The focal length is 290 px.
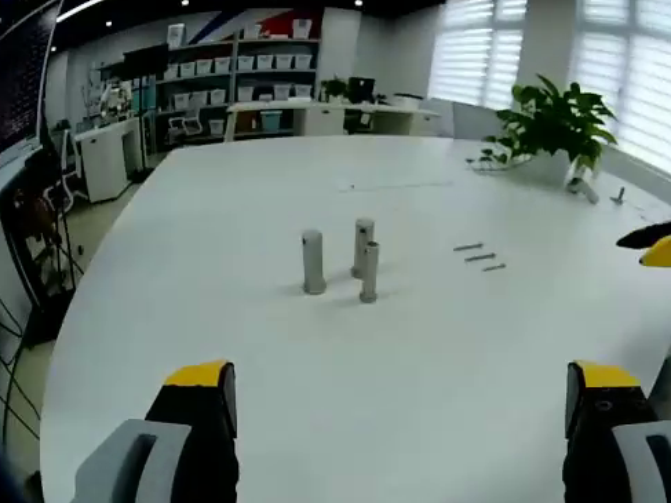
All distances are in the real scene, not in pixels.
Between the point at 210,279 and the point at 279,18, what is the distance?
17.046 ft

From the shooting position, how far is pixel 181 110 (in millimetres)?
3881

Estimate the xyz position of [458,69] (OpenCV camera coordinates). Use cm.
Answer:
(150.0, -241.1, 304.7)

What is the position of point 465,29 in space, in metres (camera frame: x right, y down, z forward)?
(1.527, -2.928, 2.725)

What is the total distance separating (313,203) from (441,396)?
0.295 meters

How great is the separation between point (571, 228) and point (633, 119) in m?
2.209

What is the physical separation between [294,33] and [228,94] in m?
1.485

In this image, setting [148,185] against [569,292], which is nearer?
[569,292]

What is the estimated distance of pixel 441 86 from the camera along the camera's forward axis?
340.3 cm

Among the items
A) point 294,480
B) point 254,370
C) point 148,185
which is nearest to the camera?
point 294,480

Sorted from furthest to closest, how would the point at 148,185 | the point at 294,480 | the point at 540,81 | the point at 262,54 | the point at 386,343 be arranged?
the point at 262,54, the point at 540,81, the point at 148,185, the point at 386,343, the point at 294,480

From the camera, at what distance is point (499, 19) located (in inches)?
85.73

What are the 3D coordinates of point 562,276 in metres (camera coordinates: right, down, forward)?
(0.279, 0.035, 0.282)

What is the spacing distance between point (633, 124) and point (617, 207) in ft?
6.054

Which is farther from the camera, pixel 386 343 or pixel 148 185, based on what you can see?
pixel 148 185

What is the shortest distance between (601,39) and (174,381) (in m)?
3.053

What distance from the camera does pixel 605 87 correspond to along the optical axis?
1309 mm

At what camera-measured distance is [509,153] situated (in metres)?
0.699

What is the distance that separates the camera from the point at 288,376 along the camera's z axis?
199 millimetres

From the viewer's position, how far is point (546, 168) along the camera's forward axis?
645mm

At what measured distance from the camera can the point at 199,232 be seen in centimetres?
33.7

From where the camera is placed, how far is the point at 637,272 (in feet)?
0.918

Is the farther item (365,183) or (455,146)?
(455,146)
